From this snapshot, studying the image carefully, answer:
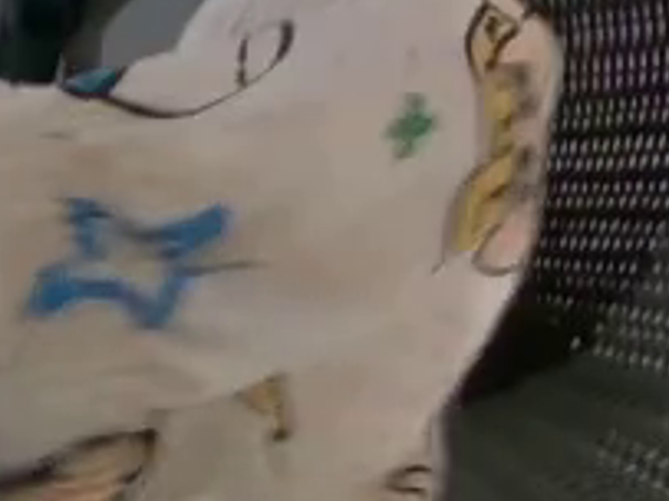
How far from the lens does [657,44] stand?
67.1cm

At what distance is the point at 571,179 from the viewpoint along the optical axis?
0.685 metres

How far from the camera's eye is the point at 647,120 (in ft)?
2.179

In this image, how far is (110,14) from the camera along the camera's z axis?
48.9cm
